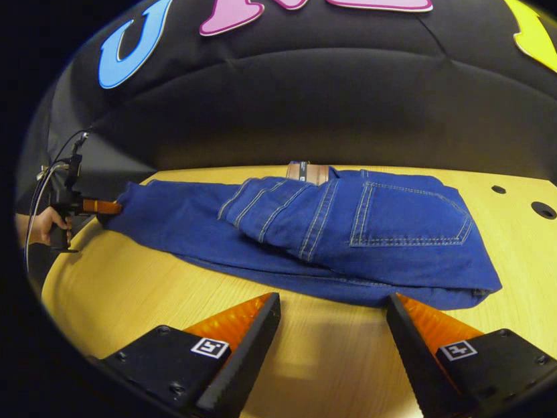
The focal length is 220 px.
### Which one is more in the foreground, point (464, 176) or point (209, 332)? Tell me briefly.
Comparing point (464, 176) with point (209, 332), the nearer to the camera is point (209, 332).

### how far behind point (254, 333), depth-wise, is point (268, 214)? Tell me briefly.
With point (254, 333) set to zero depth, point (268, 214) sits at 119 mm.

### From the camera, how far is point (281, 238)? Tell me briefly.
In this image, the depth of point (281, 238) is roughly 201 mm.

